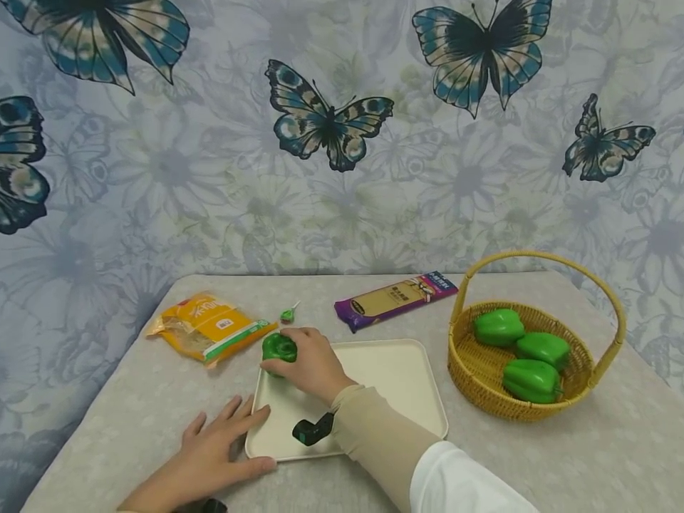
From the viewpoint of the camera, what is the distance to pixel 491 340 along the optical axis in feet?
2.13

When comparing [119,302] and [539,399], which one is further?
[119,302]

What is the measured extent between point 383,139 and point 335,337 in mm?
453

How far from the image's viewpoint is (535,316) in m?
0.63

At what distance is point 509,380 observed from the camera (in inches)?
21.69

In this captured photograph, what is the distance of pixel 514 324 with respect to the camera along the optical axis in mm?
619

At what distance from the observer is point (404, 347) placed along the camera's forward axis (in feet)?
2.13

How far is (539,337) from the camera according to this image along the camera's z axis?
1.952ft

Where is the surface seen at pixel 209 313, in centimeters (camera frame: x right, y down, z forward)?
(-24.5, 11.9, 68.9)

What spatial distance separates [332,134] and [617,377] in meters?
0.76

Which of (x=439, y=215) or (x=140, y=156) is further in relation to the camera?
(x=439, y=215)

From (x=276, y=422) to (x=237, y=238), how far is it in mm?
455

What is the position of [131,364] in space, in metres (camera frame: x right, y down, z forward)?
(-0.364, 0.212, 0.664)

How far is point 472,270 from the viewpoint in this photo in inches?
21.47

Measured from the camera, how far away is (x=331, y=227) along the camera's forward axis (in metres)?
0.81

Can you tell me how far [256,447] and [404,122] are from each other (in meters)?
0.66

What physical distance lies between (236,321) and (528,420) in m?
0.55

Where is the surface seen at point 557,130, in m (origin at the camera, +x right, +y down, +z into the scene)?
(0.437, -0.287, 0.639)

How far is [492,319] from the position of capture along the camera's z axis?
64.5 centimetres

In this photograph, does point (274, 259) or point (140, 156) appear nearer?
point (140, 156)

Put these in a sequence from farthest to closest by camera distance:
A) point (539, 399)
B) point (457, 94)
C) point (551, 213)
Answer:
1. point (551, 213)
2. point (457, 94)
3. point (539, 399)

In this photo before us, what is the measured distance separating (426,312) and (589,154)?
548mm

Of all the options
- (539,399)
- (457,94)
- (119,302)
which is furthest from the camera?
(119,302)
